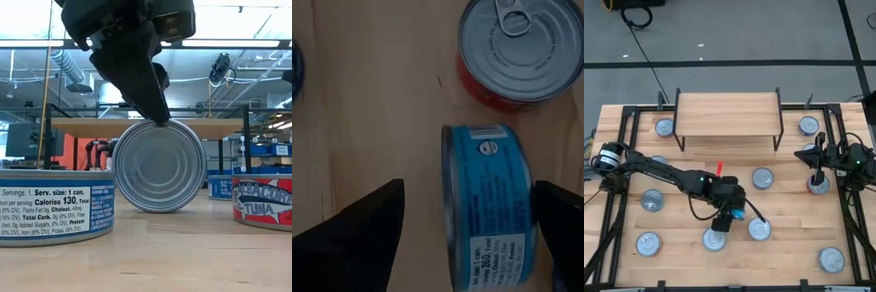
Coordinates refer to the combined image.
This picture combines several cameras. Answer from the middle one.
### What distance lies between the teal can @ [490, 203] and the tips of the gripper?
0.8 cm

